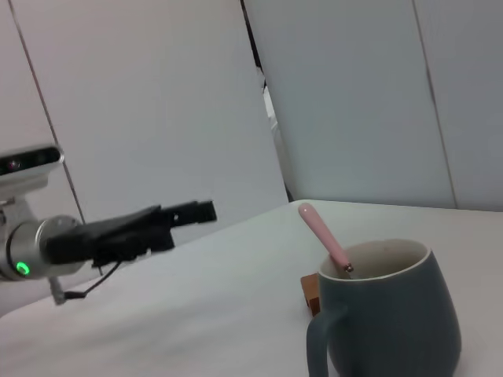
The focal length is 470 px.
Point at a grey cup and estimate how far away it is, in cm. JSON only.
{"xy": [393, 315], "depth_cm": 29.2}
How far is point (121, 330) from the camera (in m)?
0.575
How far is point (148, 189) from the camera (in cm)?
90.5
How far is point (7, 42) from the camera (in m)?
0.795
